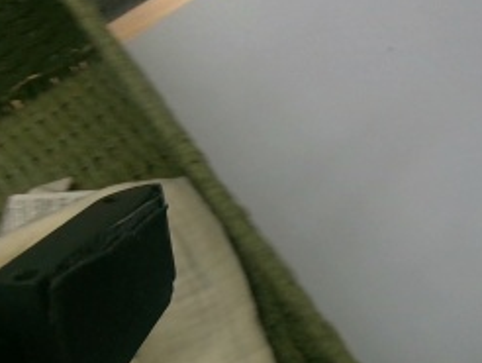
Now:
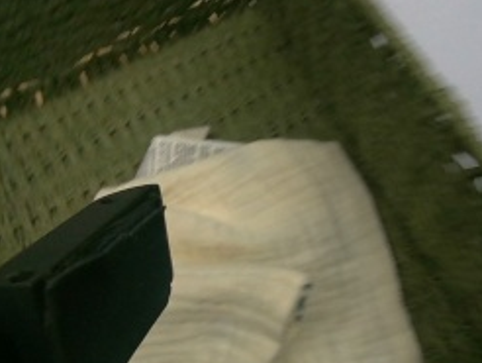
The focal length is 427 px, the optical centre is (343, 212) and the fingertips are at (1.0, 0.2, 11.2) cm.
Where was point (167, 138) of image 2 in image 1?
[25, 196]
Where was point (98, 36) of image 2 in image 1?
out of view
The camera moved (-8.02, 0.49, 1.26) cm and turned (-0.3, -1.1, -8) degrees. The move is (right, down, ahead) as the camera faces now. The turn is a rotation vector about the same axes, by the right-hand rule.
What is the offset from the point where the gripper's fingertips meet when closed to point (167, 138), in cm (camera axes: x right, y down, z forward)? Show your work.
In image 1: (25, 196)
Lens distortion: small
Corrected for the turn = (25, 196) rotated by (0.3, 1.1, 8) degrees = (43, 151)
Shift in x = 43 − 167 = -124 px
Pixels from centre = 43 − 343 = -300 px
Depth = (focal length × move right − pixels from centre × move ahead) ÷ shift = (427 × (-8.02) − (-300) × 1.26) ÷ (-124) = (-3424.54 − (-378)) ÷ (-124) = -3046.54 ÷ (-124) = 24.6 cm
Right of the camera = (x − centre x) × depth ÷ focal length = (167 − 343) × 24.6 ÷ 427 = -10.1 cm
Down from the camera = (y − centre y) × depth ÷ focal length = (138 − 212) × 24.6 ÷ 427 = -4.3 cm
Offset = (right, down, depth) − fingertips = (-10.1, -4.3, 24.6) − (1.0, 0.2, 11.2) = (-11.1, -4.5, 13.4) cm
Between the fingers? no
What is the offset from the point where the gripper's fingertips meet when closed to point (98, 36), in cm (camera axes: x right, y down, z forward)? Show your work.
In image 1: out of view, so can't triangulate
Estimated depth ≈ 26.5 cm
Right of the camera = (x − centre x) × depth ÷ focal length = (98 − 343) × 26.5 ÷ 427 = -15.2 cm
Down from the camera = (y − centre y) × depth ÷ focal length = (36 − 212) × 26.5 ÷ 427 = -10.9 cm
Offset = (right, down, depth) − fingertips = (-15.2, -10.9, 26.5) − (1.0, 0.2, 11.2) = (-16.2, -11.1, 15.3) cm
Between the fingers? no
